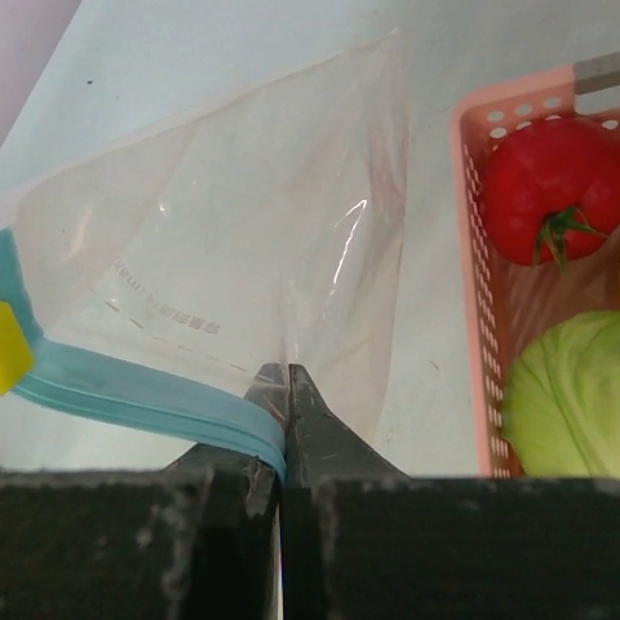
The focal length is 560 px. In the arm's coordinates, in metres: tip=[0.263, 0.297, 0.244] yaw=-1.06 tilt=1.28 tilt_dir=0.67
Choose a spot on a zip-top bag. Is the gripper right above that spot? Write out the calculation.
Zip-top bag: pixel (225, 244)
Where the gripper would land: (451, 455)
Offset right in the picture ≈ -0.152 m
Offset up in the picture ≈ 0.166 m
Picture right, in the arm's axes = (cos(yaw), sin(yaw)) = (cos(-1.06), sin(-1.06)) = (0.489, -0.872)
Picture up, in the arm's axes = (-sin(yaw), cos(yaw)) = (0.872, 0.489)
Move = offset right * picture right + offset up * picture up = -0.152 * (0.489, -0.872) + 0.166 * (0.872, 0.489) = (0.070, 0.214) m
New position = tip + move = (0.263, 0.297) + (0.070, 0.214) = (0.333, 0.511) m
Distance to move = sqrt(0.070^2 + 0.214^2) = 0.225 m
Lined up (within 0.02 m)? 0.225 >= 0.02, so no
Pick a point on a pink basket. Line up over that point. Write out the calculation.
Pink basket: pixel (473, 258)
Where the gripper would land: (451, 455)
Offset right in the picture ≈ 0.036 m
Offset up in the picture ≈ 0.091 m
Picture right, in the arm's axes = (cos(yaw), sin(yaw)) = (cos(-1.06), sin(-1.06)) = (0.489, -0.872)
Picture up, in the arm's axes = (-sin(yaw), cos(yaw)) = (0.872, 0.489)
Move = offset right * picture right + offset up * picture up = 0.036 * (0.489, -0.872) + 0.091 * (0.872, 0.489) = (0.097, 0.013) m
New position = tip + move = (0.263, 0.297) + (0.097, 0.013) = (0.360, 0.310) m
Distance to move = sqrt(0.097^2 + 0.013^2) = 0.098 m
Lined up before moving (within 0.02 m)? 0.098 >= 0.02, so no
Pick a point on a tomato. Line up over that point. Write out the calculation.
Tomato: pixel (557, 182)
Where the gripper would land: (451, 455)
Offset right in the picture ≈ 0.081 m
Offset up in the picture ≈ 0.126 m
Picture right, in the arm's axes = (cos(yaw), sin(yaw)) = (cos(-1.06), sin(-1.06)) = (0.489, -0.872)
Picture up, in the arm's axes = (-sin(yaw), cos(yaw)) = (0.872, 0.489)
Move = offset right * picture right + offset up * picture up = 0.081 * (0.489, -0.872) + 0.126 * (0.872, 0.489) = (0.149, -0.009) m
New position = tip + move = (0.263, 0.297) + (0.149, -0.009) = (0.412, 0.288) m
Distance to move = sqrt(0.149^2 + (-0.009)^2) = 0.149 m
Lined up before moving (within 0.02 m)? 0.149 >= 0.02, so no
